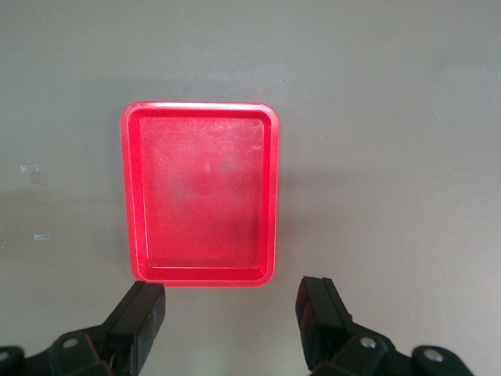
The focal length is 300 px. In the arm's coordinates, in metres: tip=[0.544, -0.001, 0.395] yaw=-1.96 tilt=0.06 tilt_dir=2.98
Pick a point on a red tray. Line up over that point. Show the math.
Red tray: at (200, 106)
Spot straight below the gripper: (241, 183)
Error right in the picture: about -0.067 m
Error up in the picture: about 0.136 m
Picture right, in the arm's axes = (cos(yaw), sin(yaw)) = (cos(-1.96), sin(-1.96)) = (-0.379, -0.925)
Picture up, in the arm's axes = (-sin(yaw), cos(yaw)) = (0.925, -0.379)
Move = error right * picture right + error up * picture up = -0.067 * (-0.379, -0.925) + 0.136 * (0.925, -0.379) = (0.151, 0.010) m
Goal = tip + move = (0.544, -0.001) + (0.151, 0.010) = (0.695, 0.009) m
Distance to move = sqrt(0.151^2 + 0.010^2) = 0.151 m
Lined up already (within 0.02 m)? 0.151 >= 0.02, so no
